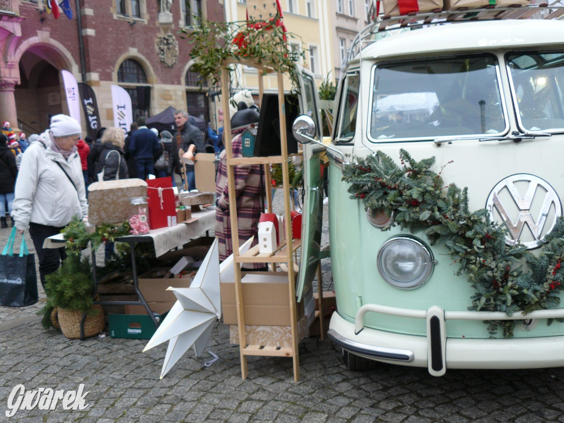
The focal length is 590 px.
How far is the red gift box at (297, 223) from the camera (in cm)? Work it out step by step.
Edge pixels: (296, 211), (298, 239)
Actual span ≈ 21.3 cm
Span in the image = √((298 − 296)² + (239 − 211)²) = 28 px
Distance = focal length × actual span / span in the image = 590 × 21.3 / 28 = 448.8 cm
